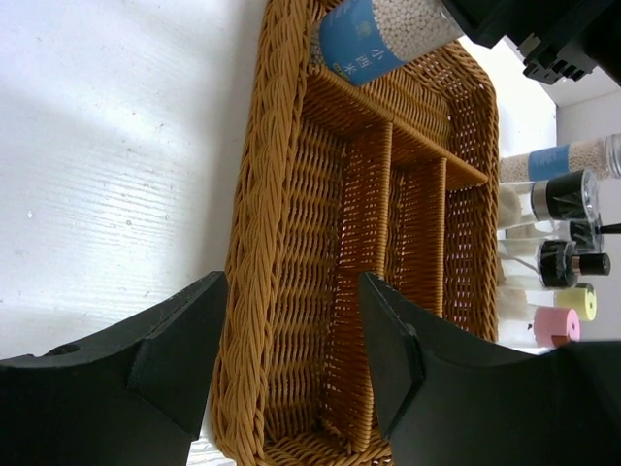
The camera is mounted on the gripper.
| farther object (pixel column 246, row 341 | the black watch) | No black watch in this image. |
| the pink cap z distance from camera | 0.421m. |
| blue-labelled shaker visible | True. |
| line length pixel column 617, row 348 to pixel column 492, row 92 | 0.474m. |
